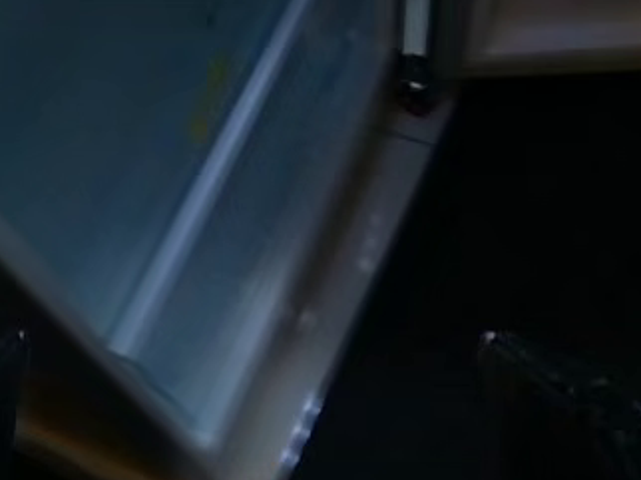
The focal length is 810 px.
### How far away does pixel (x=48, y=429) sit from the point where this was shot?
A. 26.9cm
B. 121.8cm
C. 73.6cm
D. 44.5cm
C

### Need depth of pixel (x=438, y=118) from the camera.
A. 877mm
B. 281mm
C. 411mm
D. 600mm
A

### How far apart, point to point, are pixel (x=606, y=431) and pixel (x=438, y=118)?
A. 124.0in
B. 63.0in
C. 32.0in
C

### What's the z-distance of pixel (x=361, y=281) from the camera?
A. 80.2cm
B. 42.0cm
A

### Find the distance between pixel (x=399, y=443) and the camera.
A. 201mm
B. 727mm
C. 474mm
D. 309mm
B

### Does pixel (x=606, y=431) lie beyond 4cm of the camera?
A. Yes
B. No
A

